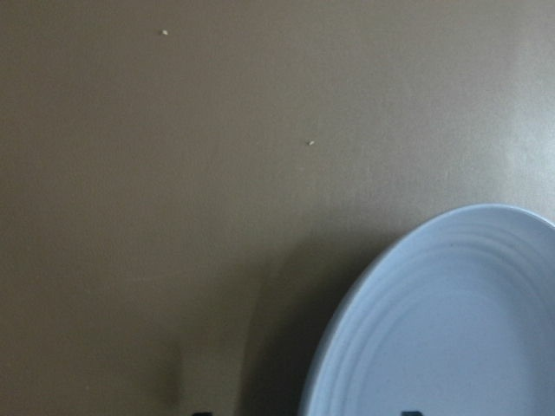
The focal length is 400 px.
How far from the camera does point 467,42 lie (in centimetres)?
24.5

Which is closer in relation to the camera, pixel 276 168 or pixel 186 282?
pixel 186 282

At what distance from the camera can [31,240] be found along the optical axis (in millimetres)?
142

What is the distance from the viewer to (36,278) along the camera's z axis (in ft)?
0.466

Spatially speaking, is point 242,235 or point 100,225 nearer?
point 100,225

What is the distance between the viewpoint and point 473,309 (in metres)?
0.226

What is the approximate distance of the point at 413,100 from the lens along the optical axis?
22.3 cm

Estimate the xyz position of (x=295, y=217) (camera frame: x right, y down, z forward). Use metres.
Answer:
(0.008, 0.003, 0.187)

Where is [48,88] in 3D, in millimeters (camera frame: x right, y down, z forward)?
(-85, -45, 148)

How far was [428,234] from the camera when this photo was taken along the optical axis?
0.189 m

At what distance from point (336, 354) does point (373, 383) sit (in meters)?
0.030

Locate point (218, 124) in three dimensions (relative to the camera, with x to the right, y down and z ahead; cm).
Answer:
(-2.6, -3.7, 17.5)

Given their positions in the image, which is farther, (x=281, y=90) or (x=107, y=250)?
(x=281, y=90)

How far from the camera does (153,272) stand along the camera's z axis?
0.159 m

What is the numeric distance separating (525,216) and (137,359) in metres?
0.202

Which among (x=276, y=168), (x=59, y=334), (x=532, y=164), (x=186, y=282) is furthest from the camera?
(x=532, y=164)

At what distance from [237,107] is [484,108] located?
6.32 inches

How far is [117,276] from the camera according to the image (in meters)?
0.153

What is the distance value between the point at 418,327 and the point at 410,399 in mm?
35

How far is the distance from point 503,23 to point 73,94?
26.0cm

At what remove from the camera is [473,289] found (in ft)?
0.741

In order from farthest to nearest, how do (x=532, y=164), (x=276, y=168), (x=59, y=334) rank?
(x=532, y=164)
(x=276, y=168)
(x=59, y=334)

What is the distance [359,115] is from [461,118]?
7.4cm
